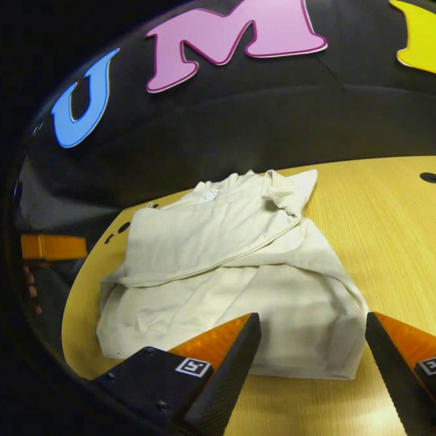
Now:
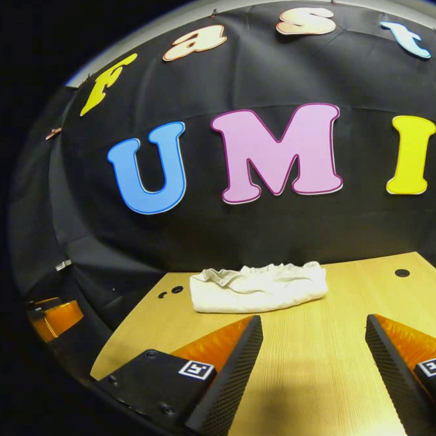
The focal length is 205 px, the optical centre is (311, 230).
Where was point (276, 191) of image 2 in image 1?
[221, 60]
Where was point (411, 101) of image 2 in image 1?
out of view
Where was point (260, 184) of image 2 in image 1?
[197, 58]
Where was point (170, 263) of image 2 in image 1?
[117, 196]
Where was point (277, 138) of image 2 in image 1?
[225, 14]
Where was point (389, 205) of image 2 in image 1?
[404, 80]
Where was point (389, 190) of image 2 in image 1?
[402, 60]
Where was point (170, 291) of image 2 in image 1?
[116, 232]
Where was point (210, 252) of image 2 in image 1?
[154, 169]
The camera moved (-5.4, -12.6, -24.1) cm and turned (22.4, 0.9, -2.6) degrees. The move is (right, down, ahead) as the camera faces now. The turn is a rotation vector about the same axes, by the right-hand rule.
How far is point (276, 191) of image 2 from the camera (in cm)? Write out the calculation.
Same point in image 1: (221, 60)
Lens distortion: too large to triangulate
Depth ≈ 57.9 cm
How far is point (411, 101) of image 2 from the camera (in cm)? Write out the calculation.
Same point in image 1: out of view, so can't triangulate
Depth ≈ 48.3 cm
